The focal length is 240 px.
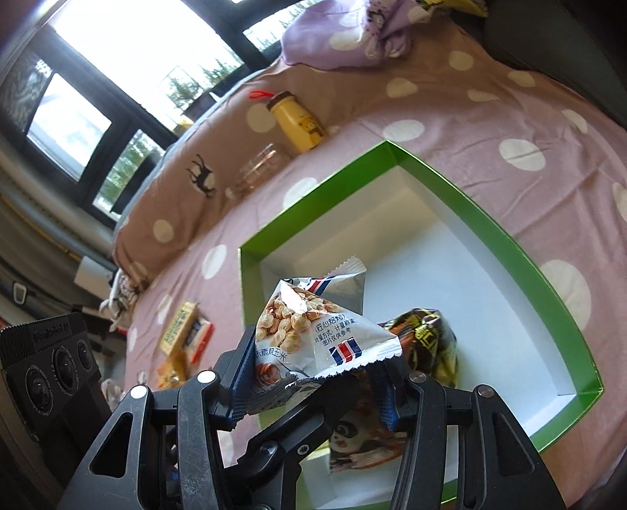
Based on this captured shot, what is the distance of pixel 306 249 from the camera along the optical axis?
0.292 metres

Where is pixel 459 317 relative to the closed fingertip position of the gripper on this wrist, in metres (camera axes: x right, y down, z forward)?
(0.119, 0.003, 0.038)

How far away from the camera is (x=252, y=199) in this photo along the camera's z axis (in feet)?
1.530

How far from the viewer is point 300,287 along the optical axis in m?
0.116

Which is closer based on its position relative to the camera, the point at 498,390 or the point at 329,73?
the point at 498,390

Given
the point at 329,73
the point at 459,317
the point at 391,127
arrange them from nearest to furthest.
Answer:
the point at 459,317 → the point at 391,127 → the point at 329,73

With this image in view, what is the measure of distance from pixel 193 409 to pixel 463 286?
0.672ft

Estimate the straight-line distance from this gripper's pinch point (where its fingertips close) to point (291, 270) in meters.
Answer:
0.179

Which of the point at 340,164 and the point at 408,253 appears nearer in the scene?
the point at 408,253

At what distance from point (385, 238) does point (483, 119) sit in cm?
26.9

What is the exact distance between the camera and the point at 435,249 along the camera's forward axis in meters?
0.208

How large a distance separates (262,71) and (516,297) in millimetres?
649

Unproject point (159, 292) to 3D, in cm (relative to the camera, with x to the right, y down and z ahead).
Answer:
(-39.6, 6.3, 54.1)

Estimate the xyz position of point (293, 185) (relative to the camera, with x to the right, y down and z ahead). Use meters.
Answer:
(-0.032, -0.145, 0.404)

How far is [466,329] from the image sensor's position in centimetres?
15.9

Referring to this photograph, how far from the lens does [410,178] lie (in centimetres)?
23.0

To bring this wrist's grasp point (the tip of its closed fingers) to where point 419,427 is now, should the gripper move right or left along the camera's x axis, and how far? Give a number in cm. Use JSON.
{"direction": "right", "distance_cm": 2.9}

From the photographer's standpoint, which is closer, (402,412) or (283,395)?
(402,412)

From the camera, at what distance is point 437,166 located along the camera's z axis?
0.253m

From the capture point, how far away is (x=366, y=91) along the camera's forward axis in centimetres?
40.4

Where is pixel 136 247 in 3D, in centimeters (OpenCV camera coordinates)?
(-53.8, -6.5, 59.9)

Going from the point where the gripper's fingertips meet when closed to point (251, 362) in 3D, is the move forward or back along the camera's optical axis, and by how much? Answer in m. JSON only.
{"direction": "back", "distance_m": 0.036}

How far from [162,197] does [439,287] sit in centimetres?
64.9

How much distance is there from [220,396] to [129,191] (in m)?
1.521

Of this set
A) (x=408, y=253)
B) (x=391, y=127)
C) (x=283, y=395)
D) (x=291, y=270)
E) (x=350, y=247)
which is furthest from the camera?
(x=391, y=127)

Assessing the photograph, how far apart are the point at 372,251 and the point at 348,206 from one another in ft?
0.189

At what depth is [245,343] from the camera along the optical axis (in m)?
0.099
